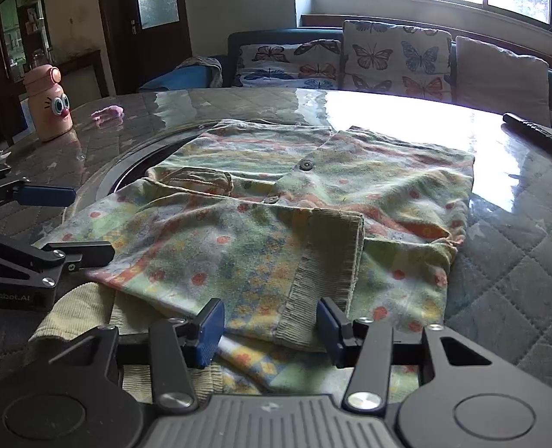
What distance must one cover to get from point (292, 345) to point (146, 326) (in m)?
0.082

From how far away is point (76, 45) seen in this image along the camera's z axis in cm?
219.6

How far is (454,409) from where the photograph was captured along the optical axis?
0.151 feet

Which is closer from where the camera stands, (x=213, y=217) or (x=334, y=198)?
(x=213, y=217)

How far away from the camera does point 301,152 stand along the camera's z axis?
349 mm

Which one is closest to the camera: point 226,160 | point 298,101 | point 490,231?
point 490,231

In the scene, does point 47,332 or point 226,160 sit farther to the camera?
point 226,160

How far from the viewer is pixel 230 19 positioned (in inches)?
71.10

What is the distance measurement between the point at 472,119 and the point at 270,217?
1.419 feet

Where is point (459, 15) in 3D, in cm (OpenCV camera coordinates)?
(139.7, -158.1, 175.5)

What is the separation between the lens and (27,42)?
7.765ft

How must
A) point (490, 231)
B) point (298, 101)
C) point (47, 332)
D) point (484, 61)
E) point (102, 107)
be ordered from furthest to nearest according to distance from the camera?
point (484, 61) > point (102, 107) > point (298, 101) > point (490, 231) > point (47, 332)

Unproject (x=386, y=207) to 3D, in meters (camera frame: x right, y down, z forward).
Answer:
(0.086, -0.013, 0.240)

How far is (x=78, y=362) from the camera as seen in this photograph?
66mm

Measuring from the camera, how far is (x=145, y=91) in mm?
1382

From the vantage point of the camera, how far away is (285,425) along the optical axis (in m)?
0.047

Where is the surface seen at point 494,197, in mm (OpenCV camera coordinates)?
(213, -27, 261)

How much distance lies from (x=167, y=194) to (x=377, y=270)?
185mm

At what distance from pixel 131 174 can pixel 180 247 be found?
193mm

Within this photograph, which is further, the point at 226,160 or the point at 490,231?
the point at 226,160

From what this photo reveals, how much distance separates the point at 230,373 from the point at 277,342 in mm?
28

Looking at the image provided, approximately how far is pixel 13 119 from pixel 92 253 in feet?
14.898

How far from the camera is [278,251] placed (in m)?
0.201
